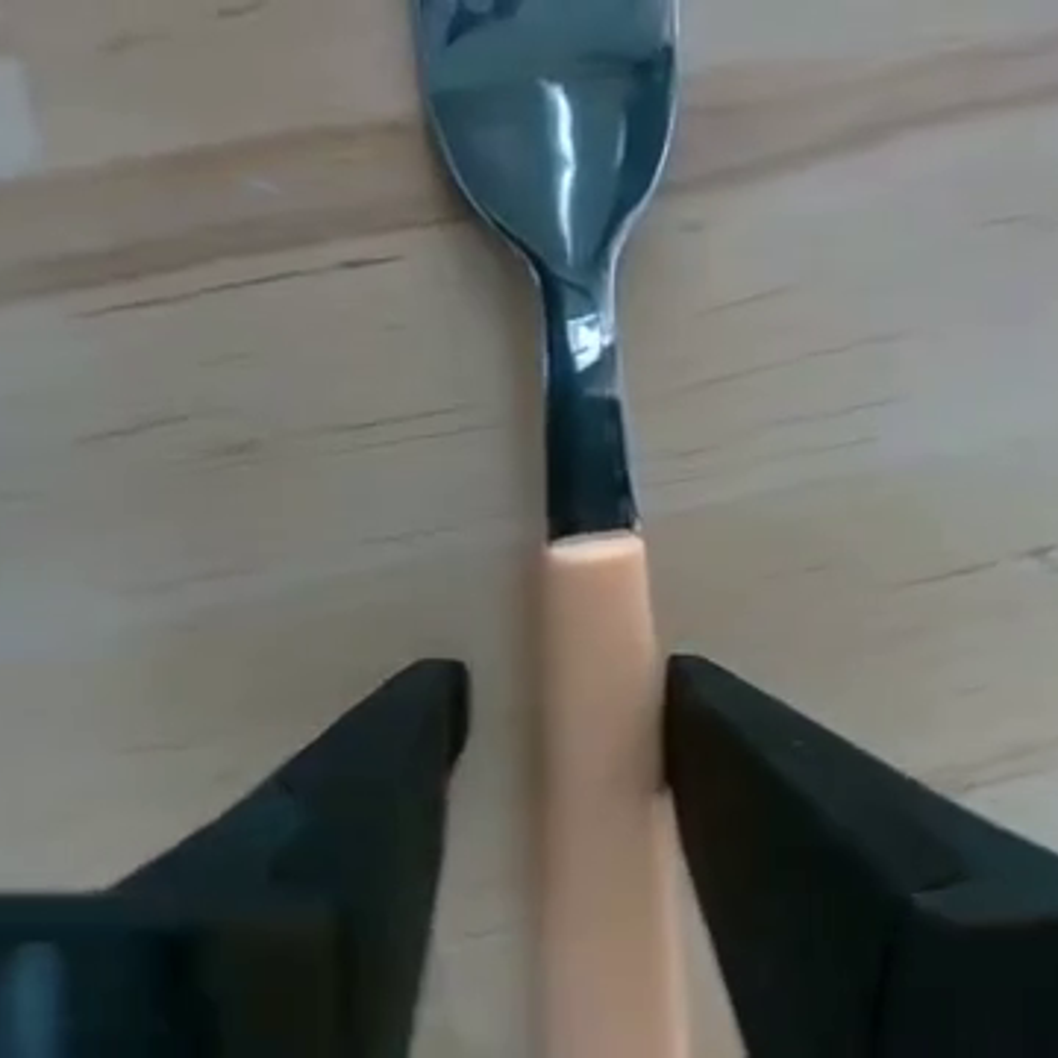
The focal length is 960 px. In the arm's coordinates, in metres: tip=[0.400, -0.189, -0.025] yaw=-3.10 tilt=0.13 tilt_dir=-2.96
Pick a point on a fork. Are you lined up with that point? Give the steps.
Fork: at (580, 592)
Where the gripper would land: (564, 702)
Error right in the picture ~ -0.003 m
Error up in the picture ~ 0.020 m
Picture right, in the arm's axes = (cos(yaw), sin(yaw)) = (cos(-3.10), sin(-3.10)) = (-0.999, -0.042)
Picture up, in the arm's axes = (-sin(yaw), cos(yaw)) = (0.042, -0.999)
Move = error right * picture right + error up * picture up = -0.003 * (-0.999, -0.042) + 0.020 * (0.042, -0.999) = (0.004, -0.020) m
New position = tip + move = (0.400, -0.189) + (0.004, -0.020) = (0.404, -0.209) m
Distance to move = sqrt(0.004**2 + (-0.020)**2) = 0.02040 m
Lined up (within 0.02 m)? 0.02040 >= 0.02, so no
